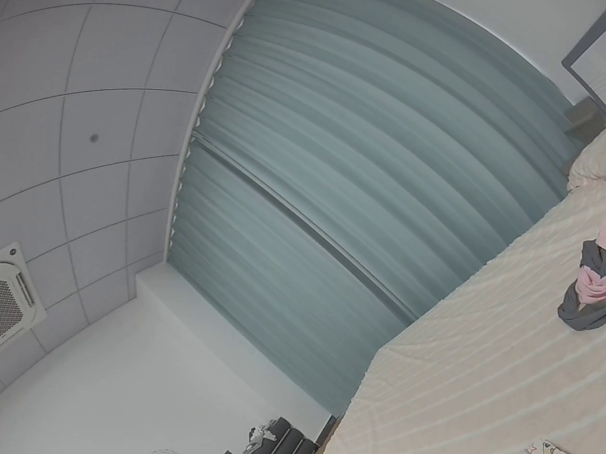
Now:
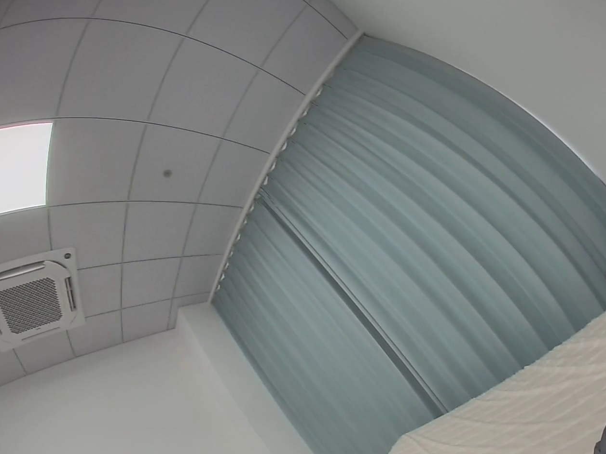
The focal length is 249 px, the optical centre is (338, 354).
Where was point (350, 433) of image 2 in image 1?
[329, 359]
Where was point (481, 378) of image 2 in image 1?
[446, 279]
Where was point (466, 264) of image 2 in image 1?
[417, 169]
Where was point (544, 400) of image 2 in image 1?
[507, 284]
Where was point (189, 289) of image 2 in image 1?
[141, 253]
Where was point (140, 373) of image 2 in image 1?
[113, 350]
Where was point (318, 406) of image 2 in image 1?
[294, 339]
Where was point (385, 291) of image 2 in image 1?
[339, 209]
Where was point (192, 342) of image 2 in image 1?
[157, 305]
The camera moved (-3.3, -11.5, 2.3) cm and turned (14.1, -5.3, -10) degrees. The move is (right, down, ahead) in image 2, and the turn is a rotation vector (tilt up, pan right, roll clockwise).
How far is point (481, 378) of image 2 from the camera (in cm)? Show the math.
Match in image 1: (446, 279)
Lens distortion: too large to triangulate
Depth ~ 149.3 cm
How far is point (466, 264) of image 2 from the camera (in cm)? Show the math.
Match in image 1: (417, 169)
Lens distortion: too large to triangulate
Depth ~ 136.3 cm
